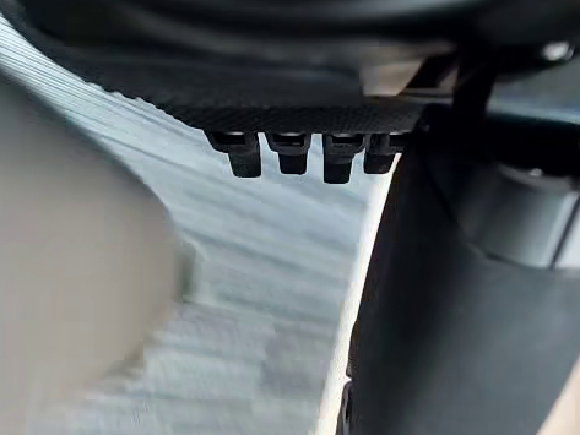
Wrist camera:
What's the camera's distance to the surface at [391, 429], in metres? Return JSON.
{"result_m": 0.062}

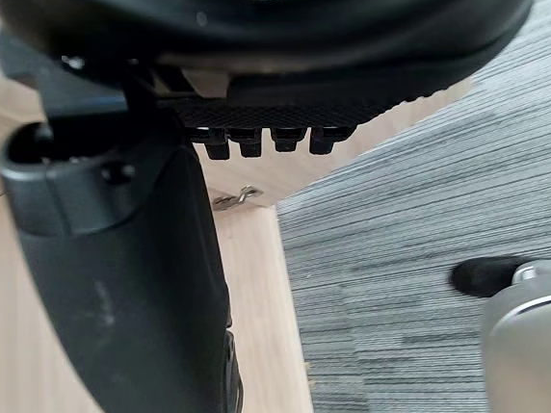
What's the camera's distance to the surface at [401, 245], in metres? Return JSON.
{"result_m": 0.580}

